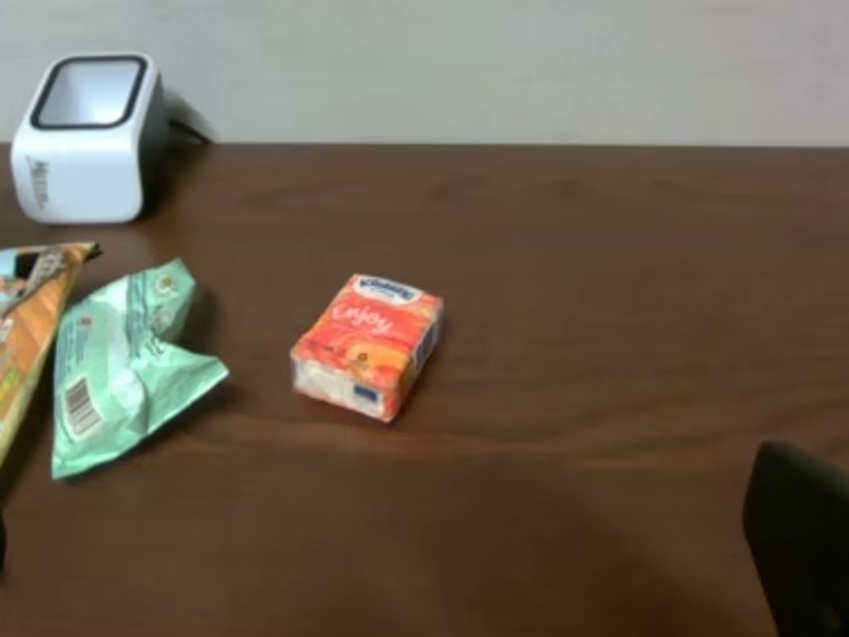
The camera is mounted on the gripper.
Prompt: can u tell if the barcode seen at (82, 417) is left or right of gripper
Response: Left.

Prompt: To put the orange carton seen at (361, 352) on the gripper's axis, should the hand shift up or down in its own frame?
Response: Down.

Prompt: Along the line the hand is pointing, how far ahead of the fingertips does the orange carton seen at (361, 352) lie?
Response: About 21.2 cm.

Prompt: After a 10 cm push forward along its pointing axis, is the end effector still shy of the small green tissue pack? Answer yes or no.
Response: Yes.

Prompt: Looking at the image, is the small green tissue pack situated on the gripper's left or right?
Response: Left.

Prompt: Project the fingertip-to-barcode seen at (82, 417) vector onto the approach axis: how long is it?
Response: About 18.1 cm.

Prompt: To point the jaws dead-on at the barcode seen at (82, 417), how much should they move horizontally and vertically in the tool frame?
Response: 11.8 cm left; 11.9 cm down.

